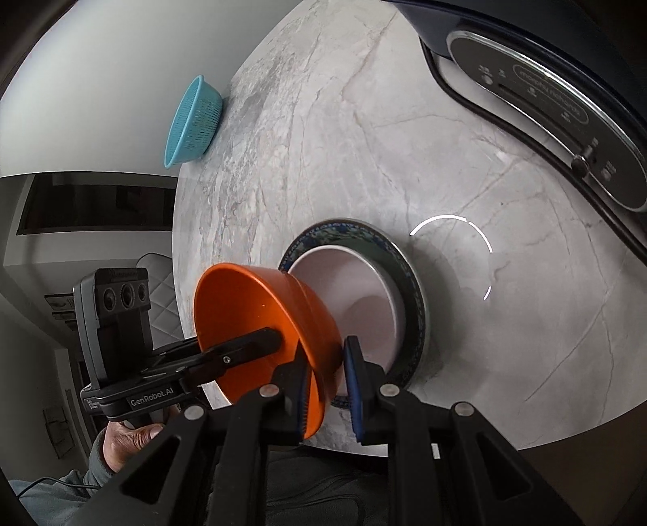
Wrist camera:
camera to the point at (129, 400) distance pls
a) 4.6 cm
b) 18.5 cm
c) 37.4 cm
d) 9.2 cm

d)

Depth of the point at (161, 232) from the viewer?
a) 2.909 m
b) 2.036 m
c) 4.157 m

b)

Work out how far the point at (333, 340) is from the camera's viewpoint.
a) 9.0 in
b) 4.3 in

b)

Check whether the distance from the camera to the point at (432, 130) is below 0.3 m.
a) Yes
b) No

a)

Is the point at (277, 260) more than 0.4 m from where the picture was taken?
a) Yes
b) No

b)

